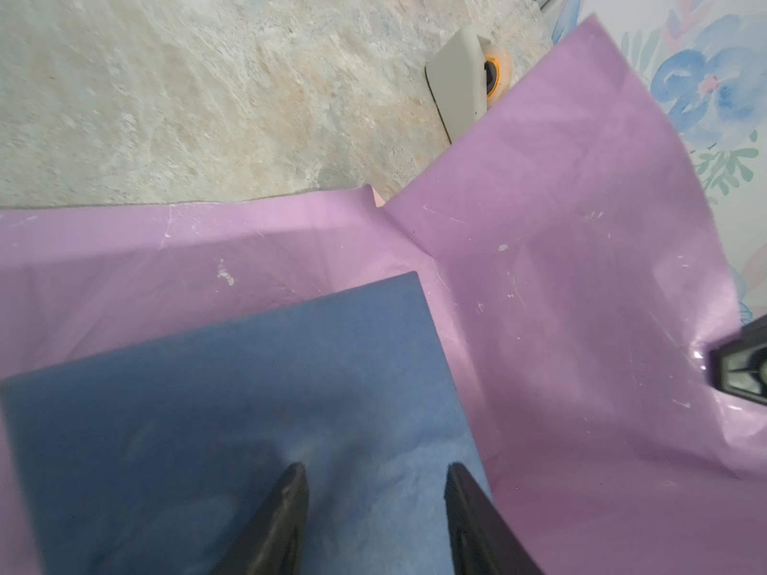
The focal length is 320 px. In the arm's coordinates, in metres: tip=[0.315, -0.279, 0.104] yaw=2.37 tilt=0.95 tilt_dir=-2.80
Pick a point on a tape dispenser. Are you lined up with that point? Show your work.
Tape dispenser: at (460, 86)
Where the gripper would land if lowered straight down: (358, 468)
Error right in the picture ≈ 0.119 m
Error up in the picture ≈ 0.279 m
Picture right, in the arm's axes = (cos(yaw), sin(yaw)) = (cos(2.37), sin(2.37)) = (-0.717, 0.697)
Picture up, in the arm's axes = (-sin(yaw), cos(yaw)) = (-0.697, -0.717)
Move = error right * picture right + error up * picture up = 0.119 * (-0.717, 0.697) + 0.279 * (-0.697, -0.717) = (-0.280, -0.117) m
New position = tip + move = (0.315, -0.279) + (-0.280, -0.117) = (0.035, -0.396) m
Distance to move = sqrt((-0.280)^2 + (-0.117)^2) = 0.303 m
Lined up (within 0.02 m)? 0.303 >= 0.02, so no
